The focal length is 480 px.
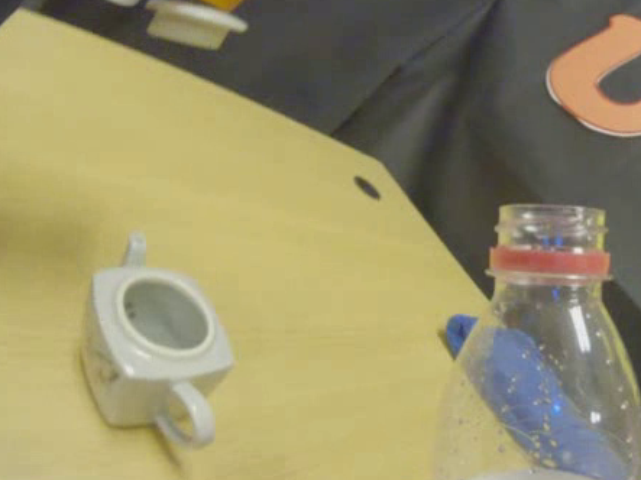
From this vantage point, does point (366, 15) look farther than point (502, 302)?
Yes

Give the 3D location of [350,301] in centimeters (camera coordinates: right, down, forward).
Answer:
(2.7, 5.9, 41.2)

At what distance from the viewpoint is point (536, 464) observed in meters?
0.085

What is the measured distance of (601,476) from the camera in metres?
0.079

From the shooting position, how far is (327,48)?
96.1 cm

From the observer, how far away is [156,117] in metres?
0.538

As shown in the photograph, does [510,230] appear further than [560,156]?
No

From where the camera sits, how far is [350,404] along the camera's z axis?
29.0 cm

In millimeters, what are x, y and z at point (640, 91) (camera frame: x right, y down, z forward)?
(476, -303, 617)

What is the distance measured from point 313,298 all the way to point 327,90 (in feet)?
2.293

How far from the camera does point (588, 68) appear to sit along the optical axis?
0.673 metres

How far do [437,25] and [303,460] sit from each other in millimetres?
879

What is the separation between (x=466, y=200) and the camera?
0.794 metres

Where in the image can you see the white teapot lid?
(194, 20)

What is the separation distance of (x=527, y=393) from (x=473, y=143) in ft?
2.483

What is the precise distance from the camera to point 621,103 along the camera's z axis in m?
0.638

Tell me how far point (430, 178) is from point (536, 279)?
2.537 ft

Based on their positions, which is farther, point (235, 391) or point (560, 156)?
point (560, 156)

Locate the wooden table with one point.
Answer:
(5, 194)
